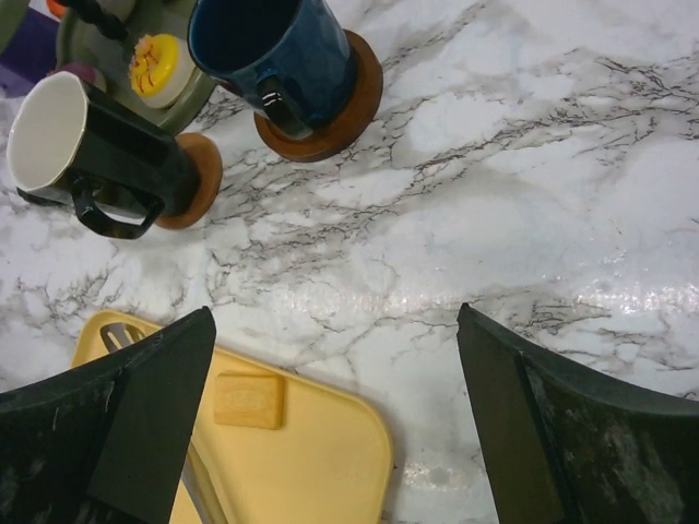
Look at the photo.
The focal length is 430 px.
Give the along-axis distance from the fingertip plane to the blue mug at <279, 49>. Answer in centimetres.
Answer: 17.0
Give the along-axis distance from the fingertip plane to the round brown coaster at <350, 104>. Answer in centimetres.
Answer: 21.1
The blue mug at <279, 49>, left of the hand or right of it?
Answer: left
